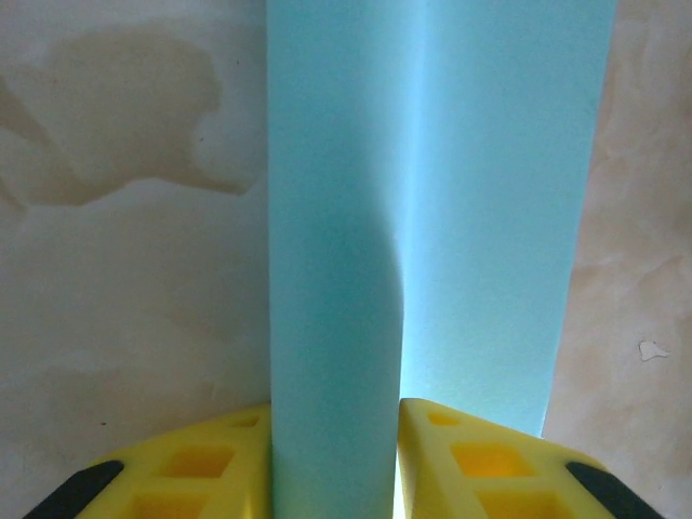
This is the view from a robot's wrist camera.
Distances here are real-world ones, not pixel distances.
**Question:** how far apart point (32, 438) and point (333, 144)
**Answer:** 7.3 centimetres

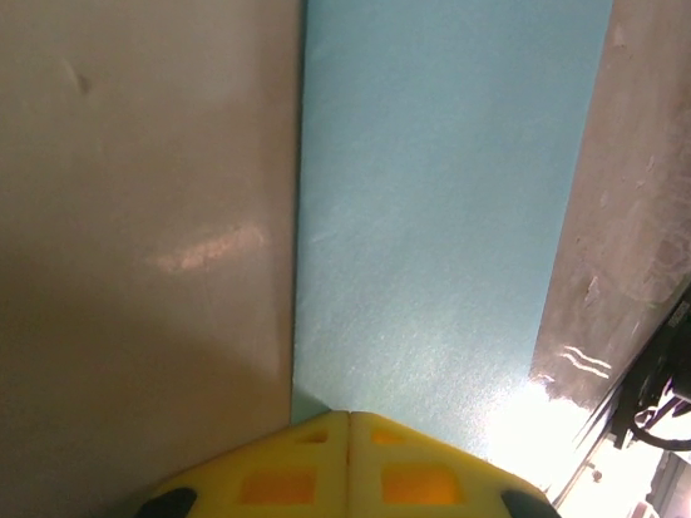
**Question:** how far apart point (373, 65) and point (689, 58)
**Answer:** 18.2 centimetres

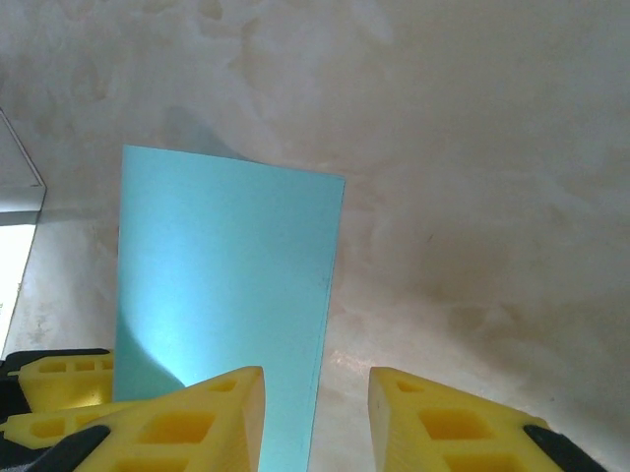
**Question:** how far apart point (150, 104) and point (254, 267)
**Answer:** 9.1 centimetres

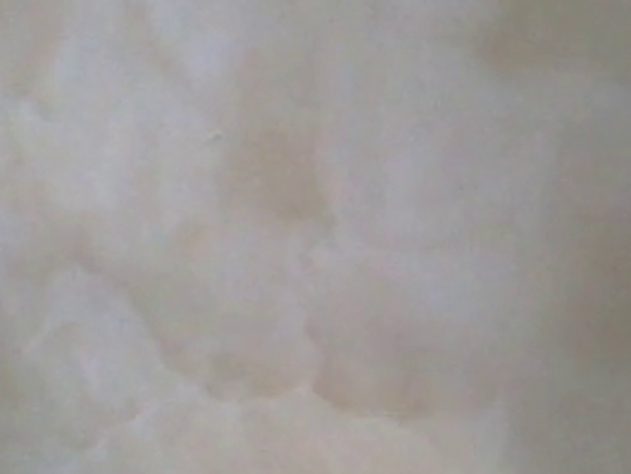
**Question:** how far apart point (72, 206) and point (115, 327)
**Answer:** 2.2 centimetres

